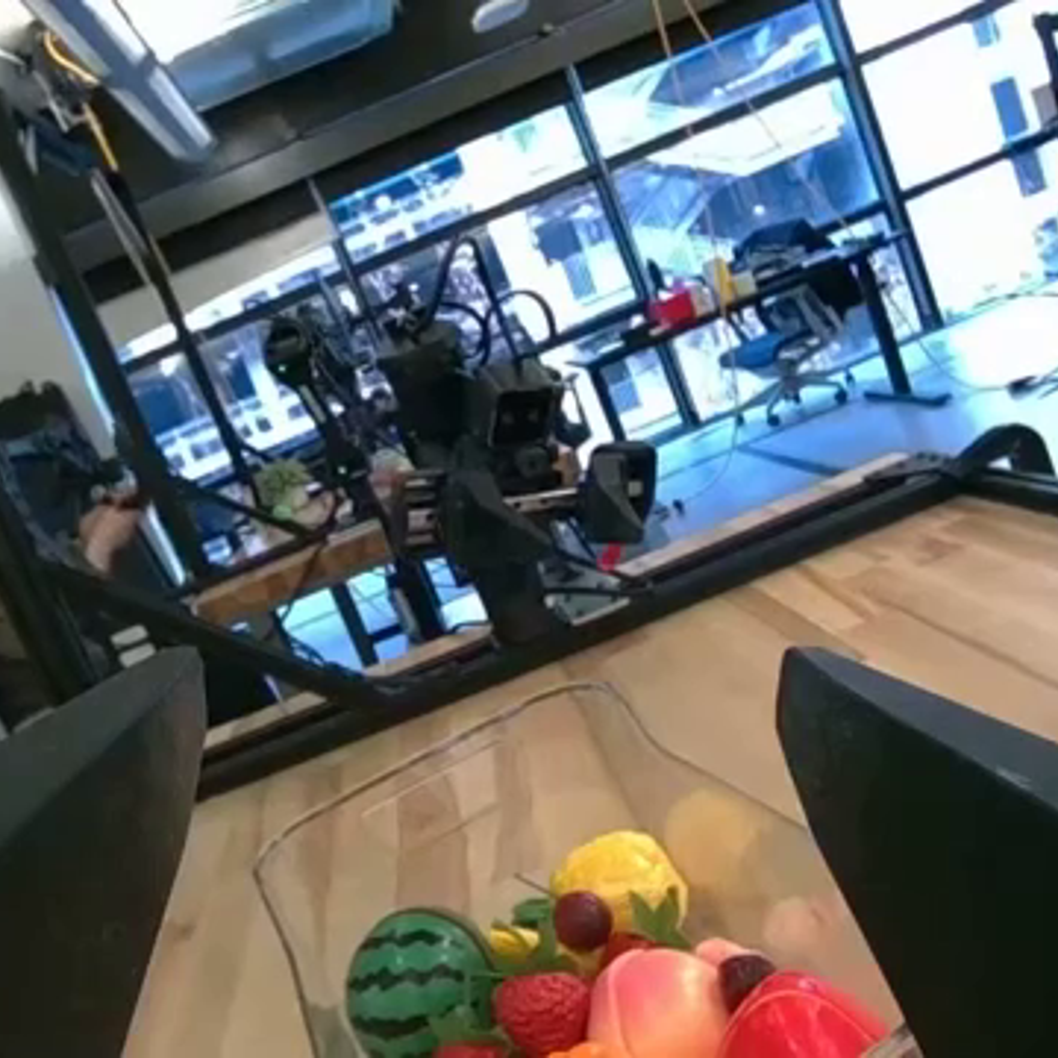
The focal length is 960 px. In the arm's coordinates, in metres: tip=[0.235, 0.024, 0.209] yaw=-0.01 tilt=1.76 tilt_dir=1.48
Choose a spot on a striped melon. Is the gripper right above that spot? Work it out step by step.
Striped melon: pixel (421, 965)
Spot straight below the gripper: below the picture
Gap right in the picture ≈ -0.082 m
Gap up in the picture ≈ 0.230 m
Picture right, in the arm's axes = (cos(yaw), sin(yaw)) = (cos(-0.01), sin(-0.01)) = (1.000, -0.010)
Picture up, in the arm's axes = (-sin(yaw), cos(yaw)) = (0.010, 1.000)
Move = gap right × picture right + gap up × picture up = -0.082 × (1.000, -0.010) + 0.230 × (0.010, 1.000) = (-0.080, 0.231) m
Target = tip + move = (0.235, 0.024) + (-0.080, 0.231) = (0.155, 0.255) m
Distance to move = √((-0.080)² + 0.231²) = 0.244 m
Lined up (within 0.02 m)? 0.244 ≥ 0.02, so no
